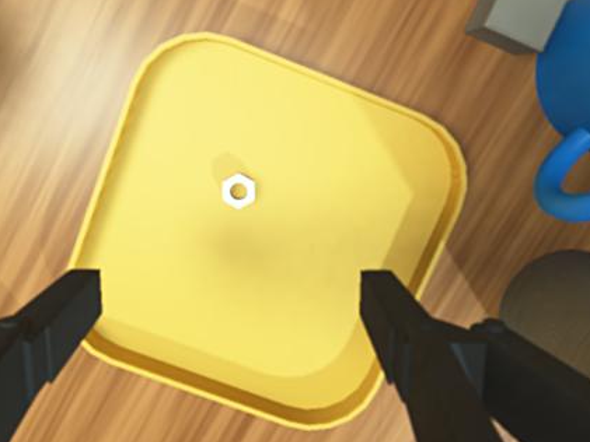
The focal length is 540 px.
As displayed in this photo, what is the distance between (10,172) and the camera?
233 mm

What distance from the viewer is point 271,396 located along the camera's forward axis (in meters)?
0.26

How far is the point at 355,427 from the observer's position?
0.891 feet

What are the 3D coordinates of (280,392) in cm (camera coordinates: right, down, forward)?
(-0.7, 8.1, 26.2)

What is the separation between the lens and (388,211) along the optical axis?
0.802 feet

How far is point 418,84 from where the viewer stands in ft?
0.77

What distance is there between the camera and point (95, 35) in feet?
0.73

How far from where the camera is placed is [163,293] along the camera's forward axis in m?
0.25

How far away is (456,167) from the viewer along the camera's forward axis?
234mm

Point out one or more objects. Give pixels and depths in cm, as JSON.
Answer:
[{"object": "cube", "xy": [517, 10], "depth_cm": 20.6}, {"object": "nut", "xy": [231, 197], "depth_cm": 23.2}, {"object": "tray", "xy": [268, 258], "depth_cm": 24.6}]
